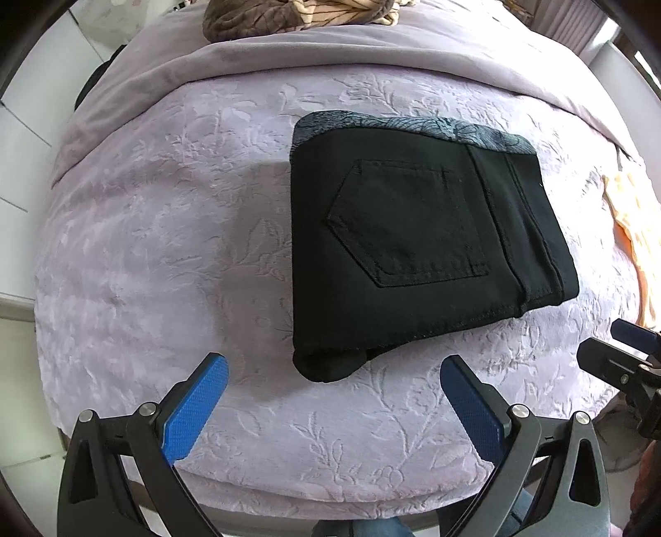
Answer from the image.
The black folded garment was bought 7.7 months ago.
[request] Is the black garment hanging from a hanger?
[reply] No, it is lying folded on the pale embossed fabric.
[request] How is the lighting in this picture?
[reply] Bright and fairly even
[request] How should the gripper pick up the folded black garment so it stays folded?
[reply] Grip all the layers together at a thick folded edge and lift it slowly.
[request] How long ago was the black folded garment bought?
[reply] It was bought 7.7 months ago.
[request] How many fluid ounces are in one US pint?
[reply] There are 16 US fluid ounces in one US pint.
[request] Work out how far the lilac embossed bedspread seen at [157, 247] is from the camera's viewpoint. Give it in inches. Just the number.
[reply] 9.3
